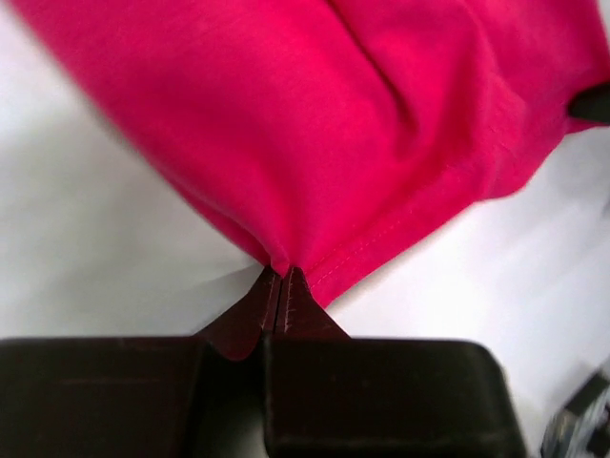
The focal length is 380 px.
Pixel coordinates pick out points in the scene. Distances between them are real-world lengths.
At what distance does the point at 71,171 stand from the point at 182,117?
34 mm

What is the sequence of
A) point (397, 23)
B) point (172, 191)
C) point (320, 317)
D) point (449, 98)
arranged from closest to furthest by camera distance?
point (320, 317)
point (172, 191)
point (397, 23)
point (449, 98)

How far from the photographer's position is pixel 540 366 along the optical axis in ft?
1.206

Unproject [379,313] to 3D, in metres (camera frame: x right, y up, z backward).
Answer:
(0.044, -0.044, -0.202)

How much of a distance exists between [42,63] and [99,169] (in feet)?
0.091

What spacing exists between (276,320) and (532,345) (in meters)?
0.343

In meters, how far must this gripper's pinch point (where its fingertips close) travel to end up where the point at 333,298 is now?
0.033

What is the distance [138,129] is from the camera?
0.106 m

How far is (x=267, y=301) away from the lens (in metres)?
0.104

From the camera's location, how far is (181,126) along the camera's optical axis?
0.370 feet

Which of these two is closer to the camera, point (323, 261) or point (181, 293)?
point (181, 293)

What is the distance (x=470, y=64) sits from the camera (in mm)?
164

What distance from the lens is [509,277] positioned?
0.882ft

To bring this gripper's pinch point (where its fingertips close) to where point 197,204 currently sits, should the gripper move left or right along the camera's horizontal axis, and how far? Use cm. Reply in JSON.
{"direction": "left", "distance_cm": 2.8}

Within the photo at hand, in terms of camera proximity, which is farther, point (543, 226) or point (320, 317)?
point (543, 226)

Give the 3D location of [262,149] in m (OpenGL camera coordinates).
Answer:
(-0.012, 0.029, -0.129)

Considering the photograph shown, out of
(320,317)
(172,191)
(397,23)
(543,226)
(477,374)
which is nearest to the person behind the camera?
(477,374)

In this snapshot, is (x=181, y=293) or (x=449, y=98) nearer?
(x=181, y=293)

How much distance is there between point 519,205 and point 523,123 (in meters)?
0.057

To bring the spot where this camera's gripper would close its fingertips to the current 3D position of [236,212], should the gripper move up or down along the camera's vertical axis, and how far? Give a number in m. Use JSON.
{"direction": "up", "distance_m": 0.024}

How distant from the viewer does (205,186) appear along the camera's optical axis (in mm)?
122

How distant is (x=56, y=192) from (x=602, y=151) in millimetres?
332

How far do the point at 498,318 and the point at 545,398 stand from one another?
194mm

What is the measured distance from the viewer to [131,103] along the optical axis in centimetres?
10.3

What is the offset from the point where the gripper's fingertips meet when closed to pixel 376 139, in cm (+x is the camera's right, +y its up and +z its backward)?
(3.8, 5.5, -0.6)

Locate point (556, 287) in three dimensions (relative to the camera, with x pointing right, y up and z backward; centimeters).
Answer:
(22.5, -4.8, -32.2)

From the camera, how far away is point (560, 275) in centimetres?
31.8
